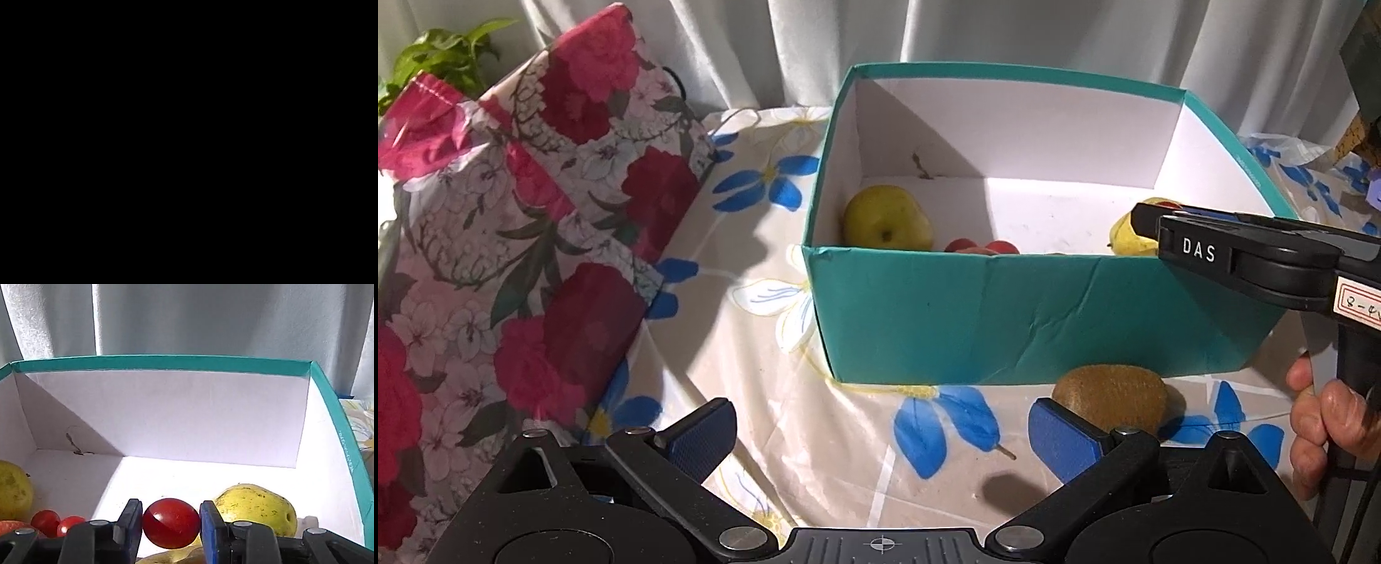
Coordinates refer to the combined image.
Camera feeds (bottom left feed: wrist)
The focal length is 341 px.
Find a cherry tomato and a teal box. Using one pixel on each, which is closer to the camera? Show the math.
Cherry tomato: at (170, 523), depth ≈ 12.6 cm
Teal box: at (354, 467), depth ≈ 15.0 cm
Compare the depths: 12.6 < 15.0
Closer to the camera: cherry tomato
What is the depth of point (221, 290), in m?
0.375
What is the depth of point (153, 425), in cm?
31.3
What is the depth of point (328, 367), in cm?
39.9
